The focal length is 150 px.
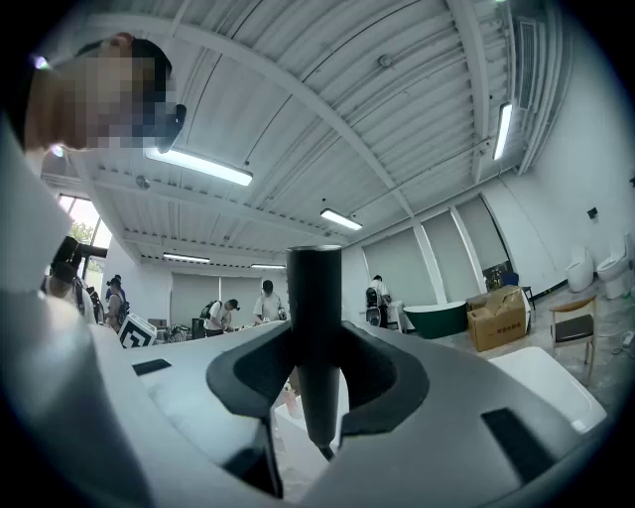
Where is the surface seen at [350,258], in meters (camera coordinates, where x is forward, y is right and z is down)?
(4.503, 0.956, 0.188)

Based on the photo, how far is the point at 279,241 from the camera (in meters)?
3.995

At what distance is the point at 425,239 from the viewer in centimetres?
317.1

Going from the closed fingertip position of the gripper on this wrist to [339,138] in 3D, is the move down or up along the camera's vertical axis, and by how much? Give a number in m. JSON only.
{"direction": "up", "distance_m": 1.398}

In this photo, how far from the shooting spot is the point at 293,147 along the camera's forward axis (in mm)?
1559

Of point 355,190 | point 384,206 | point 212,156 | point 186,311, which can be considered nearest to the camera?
point 212,156

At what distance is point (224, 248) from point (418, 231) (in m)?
5.093

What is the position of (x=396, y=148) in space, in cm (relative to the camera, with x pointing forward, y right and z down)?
(167.1, 105.0, -142.2)

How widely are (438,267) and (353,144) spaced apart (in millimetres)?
3166

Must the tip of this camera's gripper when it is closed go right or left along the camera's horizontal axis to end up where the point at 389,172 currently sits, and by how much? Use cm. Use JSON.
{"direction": "right", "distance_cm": 112.3}

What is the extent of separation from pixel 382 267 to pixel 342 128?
3.426m

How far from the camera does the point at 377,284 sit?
312.1 centimetres

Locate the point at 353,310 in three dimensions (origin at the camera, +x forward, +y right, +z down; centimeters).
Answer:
(412.0, 99.3, 167.5)

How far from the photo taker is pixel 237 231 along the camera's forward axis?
3154 mm

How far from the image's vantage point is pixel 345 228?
382.1cm

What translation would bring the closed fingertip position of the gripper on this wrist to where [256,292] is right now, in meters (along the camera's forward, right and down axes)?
(5.546, -2.523, 1.552)

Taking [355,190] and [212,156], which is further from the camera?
[355,190]

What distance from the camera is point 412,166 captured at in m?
1.983

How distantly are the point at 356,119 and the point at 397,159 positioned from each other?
3.049ft

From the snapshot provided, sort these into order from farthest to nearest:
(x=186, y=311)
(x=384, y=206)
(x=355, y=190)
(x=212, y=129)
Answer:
(x=186, y=311) → (x=384, y=206) → (x=355, y=190) → (x=212, y=129)

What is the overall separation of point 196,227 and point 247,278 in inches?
130.77

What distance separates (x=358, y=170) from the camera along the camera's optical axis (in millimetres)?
2022

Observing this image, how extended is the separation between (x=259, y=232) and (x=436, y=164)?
379.1 cm

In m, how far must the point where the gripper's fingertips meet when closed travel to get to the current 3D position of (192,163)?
1.869

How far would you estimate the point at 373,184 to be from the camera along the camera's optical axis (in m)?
2.340

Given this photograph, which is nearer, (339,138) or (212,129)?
(212,129)
